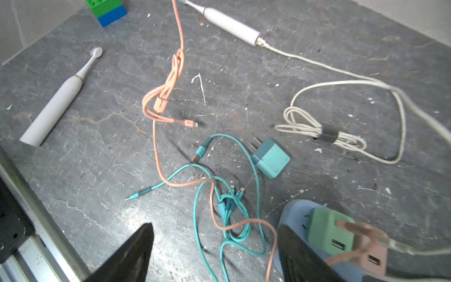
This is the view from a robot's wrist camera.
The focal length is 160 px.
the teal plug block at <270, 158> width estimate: 46 mm
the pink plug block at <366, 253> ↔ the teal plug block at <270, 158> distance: 131 mm
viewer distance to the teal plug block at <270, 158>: 235 mm
